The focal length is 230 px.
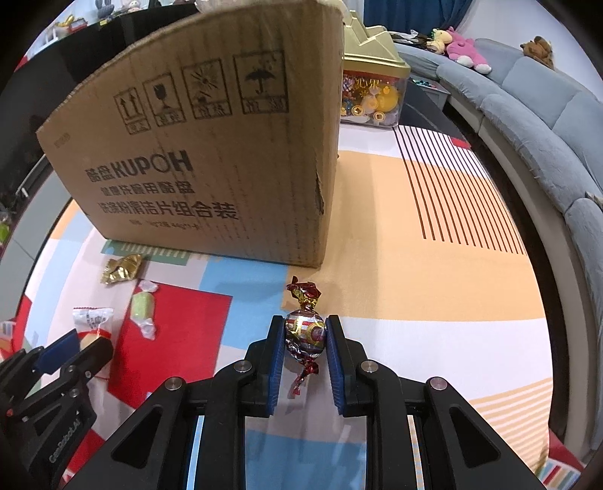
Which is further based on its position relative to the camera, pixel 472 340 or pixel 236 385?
pixel 472 340

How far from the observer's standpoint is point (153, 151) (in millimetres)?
85

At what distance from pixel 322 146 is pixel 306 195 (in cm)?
2.5

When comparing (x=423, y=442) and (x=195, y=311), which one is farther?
(x=195, y=311)

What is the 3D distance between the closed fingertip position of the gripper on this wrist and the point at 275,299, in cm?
3.1

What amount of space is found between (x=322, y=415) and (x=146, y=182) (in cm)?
16.6

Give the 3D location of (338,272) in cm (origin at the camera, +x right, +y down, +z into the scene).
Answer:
(2.3, 0.9, 15.9)

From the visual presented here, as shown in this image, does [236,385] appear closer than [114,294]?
Yes

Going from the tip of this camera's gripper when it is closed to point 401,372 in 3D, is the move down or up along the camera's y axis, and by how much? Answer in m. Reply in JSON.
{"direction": "down", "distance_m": 0.032}

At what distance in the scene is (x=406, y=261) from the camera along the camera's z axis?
0.162 meters

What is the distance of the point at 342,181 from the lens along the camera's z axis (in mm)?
208

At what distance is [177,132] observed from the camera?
76 millimetres

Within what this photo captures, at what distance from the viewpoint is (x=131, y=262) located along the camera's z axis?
0.520 ft

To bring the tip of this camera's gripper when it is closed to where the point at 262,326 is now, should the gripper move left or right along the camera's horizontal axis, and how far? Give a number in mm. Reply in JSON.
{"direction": "left", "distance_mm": 28}

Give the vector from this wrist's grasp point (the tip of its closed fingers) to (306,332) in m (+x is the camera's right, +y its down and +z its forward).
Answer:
(0.000, -0.003, -0.026)

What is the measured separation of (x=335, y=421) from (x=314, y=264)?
0.100 m

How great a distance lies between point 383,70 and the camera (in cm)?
19.4

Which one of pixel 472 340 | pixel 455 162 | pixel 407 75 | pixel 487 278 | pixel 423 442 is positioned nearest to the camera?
pixel 423 442

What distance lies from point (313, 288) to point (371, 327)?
0.159 feet

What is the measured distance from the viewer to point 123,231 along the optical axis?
0.517 ft

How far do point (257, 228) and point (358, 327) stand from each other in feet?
0.278

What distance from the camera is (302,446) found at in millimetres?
101

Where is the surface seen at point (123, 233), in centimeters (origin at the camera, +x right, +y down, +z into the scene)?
(-16.2, -2.4, 16.0)

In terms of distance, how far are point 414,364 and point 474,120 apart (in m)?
1.301

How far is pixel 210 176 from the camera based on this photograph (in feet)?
0.319

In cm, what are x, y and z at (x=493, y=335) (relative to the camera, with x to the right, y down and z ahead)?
(14.1, 5.7, 12.5)

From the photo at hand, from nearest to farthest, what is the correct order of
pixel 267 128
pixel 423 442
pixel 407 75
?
pixel 423 442, pixel 267 128, pixel 407 75
